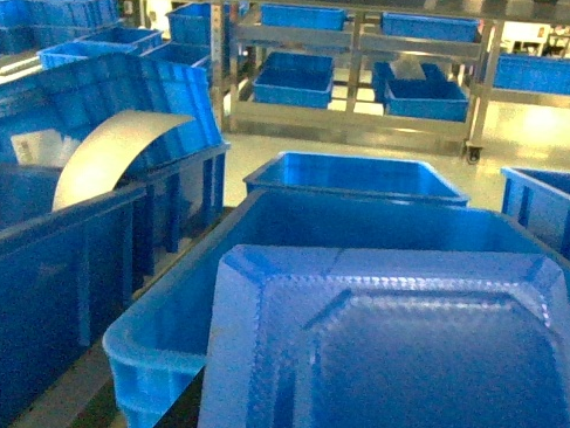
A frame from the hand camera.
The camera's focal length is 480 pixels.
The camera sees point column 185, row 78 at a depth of 88 cm.
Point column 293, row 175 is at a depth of 106 cm.
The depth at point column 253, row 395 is 6 cm.
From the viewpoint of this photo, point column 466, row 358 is 6 cm away.
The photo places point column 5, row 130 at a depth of 67 cm.
